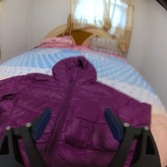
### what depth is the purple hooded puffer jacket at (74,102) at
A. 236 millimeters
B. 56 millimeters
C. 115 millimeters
A. 236 millimeters

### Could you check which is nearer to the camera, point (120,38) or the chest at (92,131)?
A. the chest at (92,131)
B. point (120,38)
A. the chest at (92,131)

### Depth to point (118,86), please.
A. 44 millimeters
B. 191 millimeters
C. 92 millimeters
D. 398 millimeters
D. 398 millimeters

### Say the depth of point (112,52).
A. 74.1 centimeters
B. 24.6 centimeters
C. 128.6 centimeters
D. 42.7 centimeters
C. 128.6 centimeters

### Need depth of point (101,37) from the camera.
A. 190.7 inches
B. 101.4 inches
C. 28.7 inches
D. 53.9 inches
D. 53.9 inches

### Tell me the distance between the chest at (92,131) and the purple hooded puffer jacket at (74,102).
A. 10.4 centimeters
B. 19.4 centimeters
A. 10.4 centimeters

